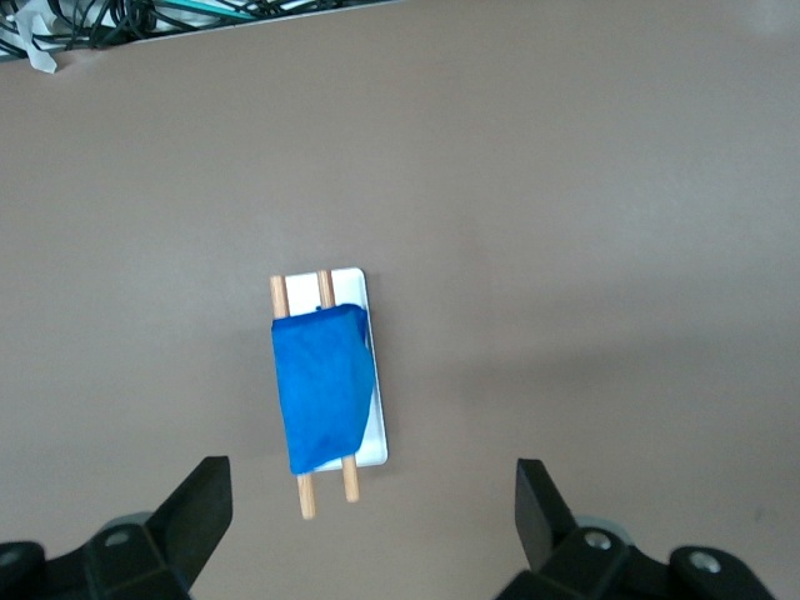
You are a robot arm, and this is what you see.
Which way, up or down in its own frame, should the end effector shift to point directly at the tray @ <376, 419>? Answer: Down.
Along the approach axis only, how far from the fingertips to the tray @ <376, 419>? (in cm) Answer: 41.9 cm forward.
